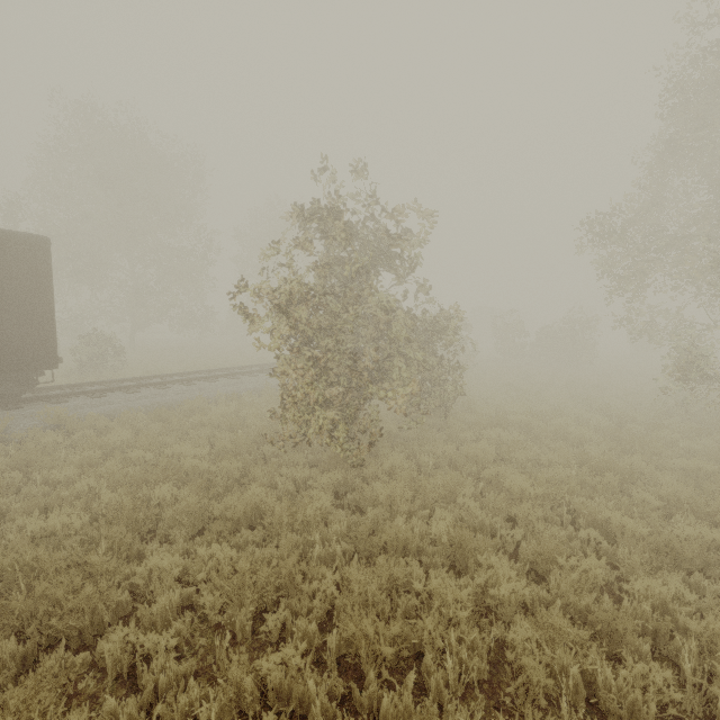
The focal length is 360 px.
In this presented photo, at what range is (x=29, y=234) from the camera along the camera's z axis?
9.80 meters

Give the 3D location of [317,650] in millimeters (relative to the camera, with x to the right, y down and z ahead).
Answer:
(-455, 3140, 3887)

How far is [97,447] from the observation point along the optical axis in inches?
322

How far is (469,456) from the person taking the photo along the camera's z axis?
8.33 meters

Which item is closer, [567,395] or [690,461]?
[690,461]

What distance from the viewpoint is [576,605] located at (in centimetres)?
429

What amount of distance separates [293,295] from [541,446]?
752cm

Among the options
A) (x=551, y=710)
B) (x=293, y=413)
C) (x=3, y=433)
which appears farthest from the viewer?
(x=3, y=433)

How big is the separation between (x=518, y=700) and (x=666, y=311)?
18937mm

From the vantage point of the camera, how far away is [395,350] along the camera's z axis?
9.22m

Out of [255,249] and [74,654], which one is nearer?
[74,654]

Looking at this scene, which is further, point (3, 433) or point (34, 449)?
point (3, 433)

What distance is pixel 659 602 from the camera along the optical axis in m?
4.34

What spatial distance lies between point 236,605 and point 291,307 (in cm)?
529

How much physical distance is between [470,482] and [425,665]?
163 inches

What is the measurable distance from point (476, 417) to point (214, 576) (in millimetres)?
9320

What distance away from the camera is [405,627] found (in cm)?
398

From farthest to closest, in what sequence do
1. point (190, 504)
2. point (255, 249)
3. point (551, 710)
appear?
point (255, 249) > point (190, 504) > point (551, 710)

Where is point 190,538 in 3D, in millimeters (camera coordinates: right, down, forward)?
(-2706, 2850, 5754)

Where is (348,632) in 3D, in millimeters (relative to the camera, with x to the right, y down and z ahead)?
(-115, 2660, 3510)

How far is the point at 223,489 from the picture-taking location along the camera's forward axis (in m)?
6.93

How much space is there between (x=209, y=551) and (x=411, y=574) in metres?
2.65

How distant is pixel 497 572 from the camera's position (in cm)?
455
